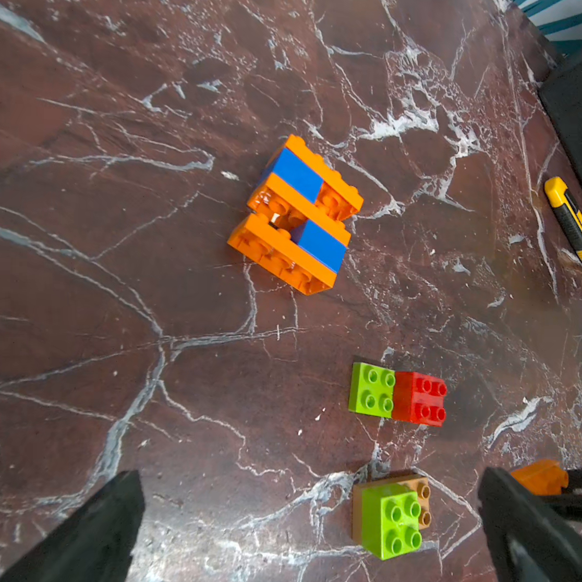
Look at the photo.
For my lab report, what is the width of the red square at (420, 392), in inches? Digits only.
1.4

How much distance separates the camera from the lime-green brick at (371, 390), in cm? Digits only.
24.6

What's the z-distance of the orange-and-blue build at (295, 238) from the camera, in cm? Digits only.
21.3

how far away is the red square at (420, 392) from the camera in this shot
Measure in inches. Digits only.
9.5

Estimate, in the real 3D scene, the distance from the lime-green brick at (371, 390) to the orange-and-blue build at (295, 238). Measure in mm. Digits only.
114

